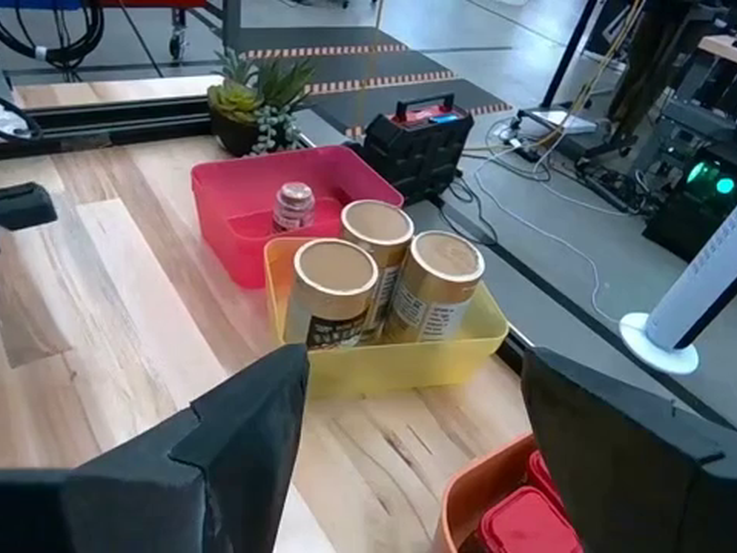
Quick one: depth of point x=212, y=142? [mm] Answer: 660 mm
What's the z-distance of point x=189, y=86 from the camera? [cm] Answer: 74.7 cm
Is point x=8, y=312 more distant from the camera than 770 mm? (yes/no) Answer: No
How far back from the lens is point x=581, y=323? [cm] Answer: 191.2 cm
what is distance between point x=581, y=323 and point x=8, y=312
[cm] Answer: 188.4 cm
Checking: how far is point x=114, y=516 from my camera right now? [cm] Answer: 4.1 cm
